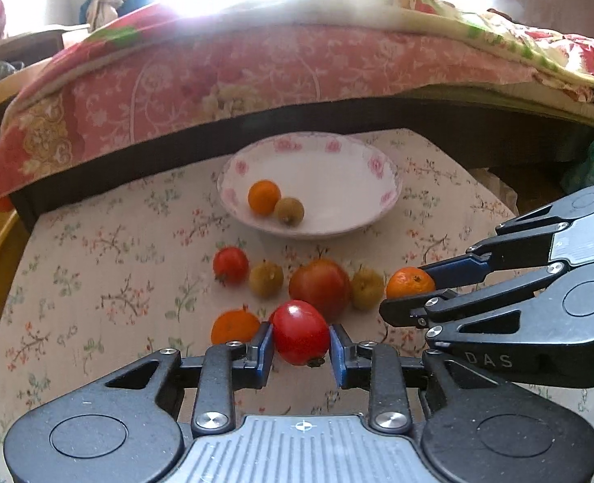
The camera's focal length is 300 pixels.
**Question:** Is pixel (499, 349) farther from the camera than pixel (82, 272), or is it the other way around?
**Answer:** pixel (82, 272)

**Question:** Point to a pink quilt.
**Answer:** (223, 79)

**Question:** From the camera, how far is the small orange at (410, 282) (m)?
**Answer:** roughly 0.169 m

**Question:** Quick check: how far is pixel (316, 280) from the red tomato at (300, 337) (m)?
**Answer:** roughly 0.068 m

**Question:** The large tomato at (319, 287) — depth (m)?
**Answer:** roughly 0.197 m

